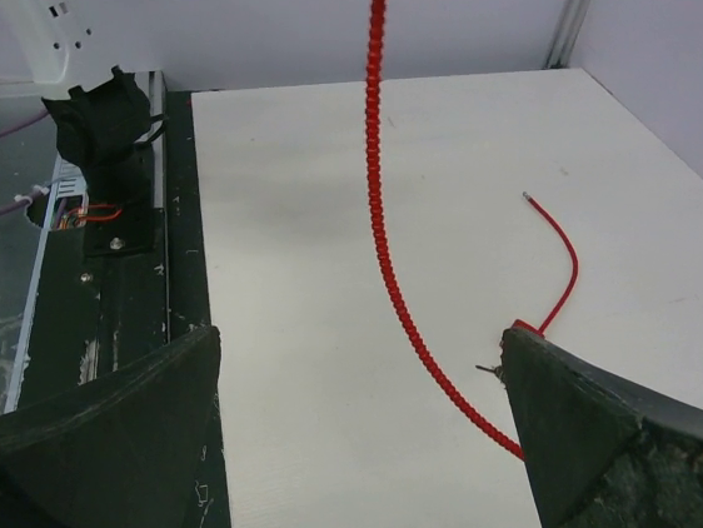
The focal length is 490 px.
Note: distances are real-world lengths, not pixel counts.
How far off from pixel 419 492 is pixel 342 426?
0.083 m

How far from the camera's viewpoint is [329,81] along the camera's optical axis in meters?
0.871

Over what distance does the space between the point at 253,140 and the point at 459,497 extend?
1.701ft

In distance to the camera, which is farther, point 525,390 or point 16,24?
point 16,24

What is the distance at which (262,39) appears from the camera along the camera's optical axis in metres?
0.792

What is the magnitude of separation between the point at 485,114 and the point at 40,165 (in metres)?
0.628

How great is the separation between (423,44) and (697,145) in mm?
462

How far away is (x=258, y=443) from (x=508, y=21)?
0.823 meters

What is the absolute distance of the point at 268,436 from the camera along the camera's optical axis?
409mm

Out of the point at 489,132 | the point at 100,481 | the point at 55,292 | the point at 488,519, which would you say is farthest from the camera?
the point at 489,132

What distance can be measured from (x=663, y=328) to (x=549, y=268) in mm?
131

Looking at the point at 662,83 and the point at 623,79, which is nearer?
the point at 662,83

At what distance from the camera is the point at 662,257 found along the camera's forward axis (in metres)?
0.577

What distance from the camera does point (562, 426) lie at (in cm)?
10.2

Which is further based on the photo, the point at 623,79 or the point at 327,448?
the point at 623,79

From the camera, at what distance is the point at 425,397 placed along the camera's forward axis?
43.9cm

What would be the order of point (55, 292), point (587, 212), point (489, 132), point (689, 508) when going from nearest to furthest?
point (689, 508) < point (55, 292) < point (587, 212) < point (489, 132)

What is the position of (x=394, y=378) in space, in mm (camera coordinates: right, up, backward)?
(40, -106, -451)

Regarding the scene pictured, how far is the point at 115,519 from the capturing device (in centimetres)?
8.6

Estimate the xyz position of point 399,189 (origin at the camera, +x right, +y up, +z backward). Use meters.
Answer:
(0.062, 0.095, -0.632)

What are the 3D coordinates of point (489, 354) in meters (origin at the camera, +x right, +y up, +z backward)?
(0.135, -0.089, -0.473)

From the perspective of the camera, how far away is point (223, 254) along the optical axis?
542 mm

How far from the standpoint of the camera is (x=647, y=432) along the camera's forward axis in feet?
0.233
